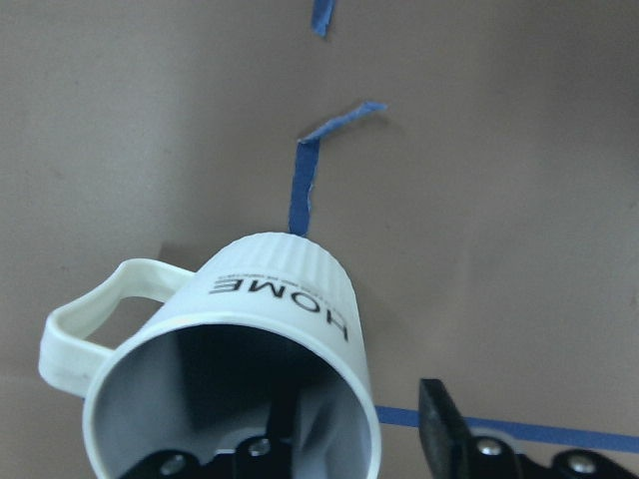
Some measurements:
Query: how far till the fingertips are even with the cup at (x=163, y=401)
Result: 0.7 cm
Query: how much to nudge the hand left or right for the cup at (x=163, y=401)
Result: 7.0 cm to the left
